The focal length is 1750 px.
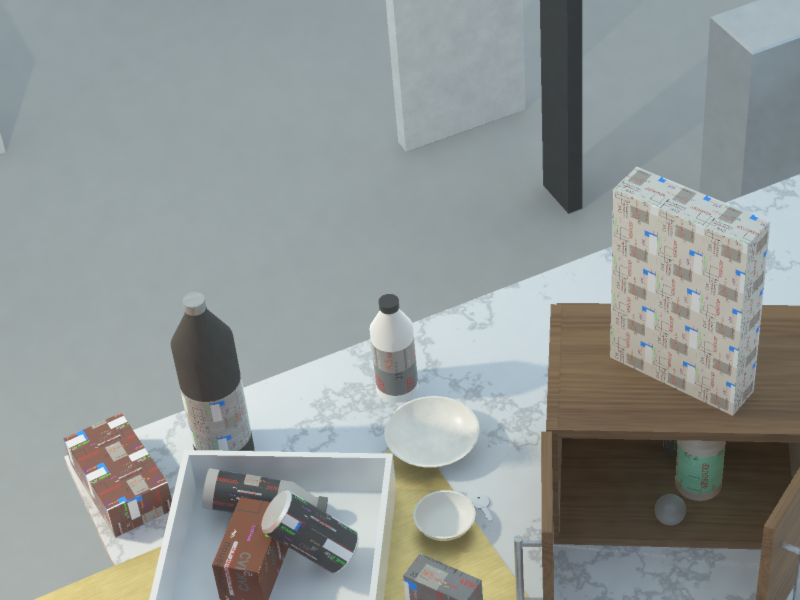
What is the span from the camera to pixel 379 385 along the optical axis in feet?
8.650

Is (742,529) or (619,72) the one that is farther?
(619,72)

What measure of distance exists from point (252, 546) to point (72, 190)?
7.730ft

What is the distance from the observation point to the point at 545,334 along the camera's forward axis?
272.9cm

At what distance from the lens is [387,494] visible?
241.4cm

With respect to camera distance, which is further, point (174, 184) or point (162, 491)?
point (174, 184)

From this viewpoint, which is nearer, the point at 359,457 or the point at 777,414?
the point at 777,414

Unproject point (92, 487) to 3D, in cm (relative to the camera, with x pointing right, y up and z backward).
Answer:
(-43.7, -26.7, -248.9)

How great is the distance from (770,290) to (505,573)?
2.282 ft

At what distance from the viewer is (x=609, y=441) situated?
2537 mm

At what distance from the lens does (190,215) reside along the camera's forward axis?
4.430 m

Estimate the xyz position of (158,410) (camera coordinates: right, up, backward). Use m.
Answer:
(-0.543, -0.249, -3.939)

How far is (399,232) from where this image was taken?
4.326m

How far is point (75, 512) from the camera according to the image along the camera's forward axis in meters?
3.736

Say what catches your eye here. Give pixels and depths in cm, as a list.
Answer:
- bowl (444,515): 247.1 cm

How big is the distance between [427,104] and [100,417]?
1200 mm

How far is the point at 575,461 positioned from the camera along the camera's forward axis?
2514 millimetres

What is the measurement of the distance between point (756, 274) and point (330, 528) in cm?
67.2
